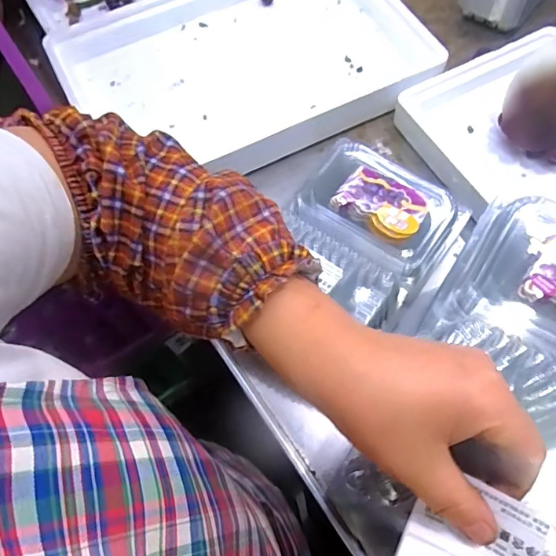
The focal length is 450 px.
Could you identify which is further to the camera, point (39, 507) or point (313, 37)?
point (313, 37)

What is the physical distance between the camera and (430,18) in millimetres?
865

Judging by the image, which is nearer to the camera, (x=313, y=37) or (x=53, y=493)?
(x=53, y=493)

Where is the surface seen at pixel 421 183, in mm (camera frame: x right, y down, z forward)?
(186, -117, 598)

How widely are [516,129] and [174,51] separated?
0.58m

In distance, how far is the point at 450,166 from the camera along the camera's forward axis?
26.11 inches

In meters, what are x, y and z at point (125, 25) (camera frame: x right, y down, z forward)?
(-0.256, -0.417, 0.829)

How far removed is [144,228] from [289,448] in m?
0.34

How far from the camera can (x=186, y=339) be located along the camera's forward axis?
64.8cm

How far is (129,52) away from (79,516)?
33.12 inches

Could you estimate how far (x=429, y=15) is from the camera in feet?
2.85

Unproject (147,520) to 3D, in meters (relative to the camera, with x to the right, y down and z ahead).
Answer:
(-0.061, 0.114, 0.198)

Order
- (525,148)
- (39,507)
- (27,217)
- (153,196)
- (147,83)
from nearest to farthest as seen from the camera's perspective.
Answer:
(39,507) → (27,217) → (153,196) → (525,148) → (147,83)

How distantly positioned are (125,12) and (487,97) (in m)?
0.61

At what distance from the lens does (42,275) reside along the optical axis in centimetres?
26.1

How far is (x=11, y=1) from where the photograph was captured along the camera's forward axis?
0.99 m

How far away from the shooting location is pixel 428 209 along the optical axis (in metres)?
0.57

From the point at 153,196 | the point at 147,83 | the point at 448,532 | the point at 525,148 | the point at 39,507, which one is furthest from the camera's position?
the point at 147,83

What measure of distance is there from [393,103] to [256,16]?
0.32 meters

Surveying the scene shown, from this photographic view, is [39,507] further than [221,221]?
No

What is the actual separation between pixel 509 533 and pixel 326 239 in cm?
35.3

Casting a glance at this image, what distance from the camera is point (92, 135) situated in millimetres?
277

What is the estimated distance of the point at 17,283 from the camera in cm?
24.8
